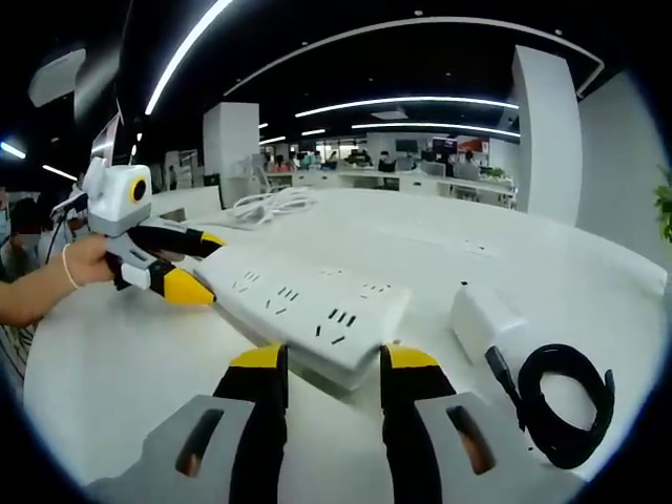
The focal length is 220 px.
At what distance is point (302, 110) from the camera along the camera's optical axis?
4.39 metres

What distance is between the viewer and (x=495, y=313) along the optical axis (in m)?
0.10

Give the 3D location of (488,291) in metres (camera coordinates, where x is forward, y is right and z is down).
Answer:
(0.125, 0.107, 0.027)

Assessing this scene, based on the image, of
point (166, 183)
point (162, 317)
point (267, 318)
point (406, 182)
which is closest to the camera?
point (267, 318)

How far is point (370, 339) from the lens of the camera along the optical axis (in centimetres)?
10.9

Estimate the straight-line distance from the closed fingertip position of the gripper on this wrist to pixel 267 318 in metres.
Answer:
0.06

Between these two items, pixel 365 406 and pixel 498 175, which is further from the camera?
pixel 498 175

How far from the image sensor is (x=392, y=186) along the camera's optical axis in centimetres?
263.3

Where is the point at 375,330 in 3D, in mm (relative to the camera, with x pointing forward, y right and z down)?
(113, 22, 42)

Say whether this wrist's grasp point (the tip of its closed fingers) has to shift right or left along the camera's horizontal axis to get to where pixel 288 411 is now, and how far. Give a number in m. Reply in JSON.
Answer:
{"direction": "left", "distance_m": 0.036}

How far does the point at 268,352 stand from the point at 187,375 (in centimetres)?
7.9

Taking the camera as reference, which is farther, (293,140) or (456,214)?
(293,140)

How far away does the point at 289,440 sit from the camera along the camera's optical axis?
79 millimetres

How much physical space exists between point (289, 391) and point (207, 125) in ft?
16.61

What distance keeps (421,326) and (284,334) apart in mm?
102

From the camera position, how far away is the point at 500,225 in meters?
0.42

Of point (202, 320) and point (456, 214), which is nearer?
point (202, 320)

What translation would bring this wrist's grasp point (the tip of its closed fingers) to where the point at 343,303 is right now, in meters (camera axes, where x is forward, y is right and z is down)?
(0.005, -0.005, -0.024)

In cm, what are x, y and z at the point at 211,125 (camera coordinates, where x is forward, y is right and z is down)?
(343.9, -246.1, -255.0)

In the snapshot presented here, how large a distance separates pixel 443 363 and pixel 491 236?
335mm

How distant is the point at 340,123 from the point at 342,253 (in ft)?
18.07

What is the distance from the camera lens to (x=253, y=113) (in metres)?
3.74

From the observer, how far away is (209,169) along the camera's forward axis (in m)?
3.75

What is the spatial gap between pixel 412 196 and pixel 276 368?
794 millimetres

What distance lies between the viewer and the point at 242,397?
0.06m

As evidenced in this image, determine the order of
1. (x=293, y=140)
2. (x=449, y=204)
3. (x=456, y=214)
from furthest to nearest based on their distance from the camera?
1. (x=293, y=140)
2. (x=449, y=204)
3. (x=456, y=214)

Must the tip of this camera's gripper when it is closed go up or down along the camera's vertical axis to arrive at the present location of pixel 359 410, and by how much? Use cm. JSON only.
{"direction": "down", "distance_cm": 2.8}
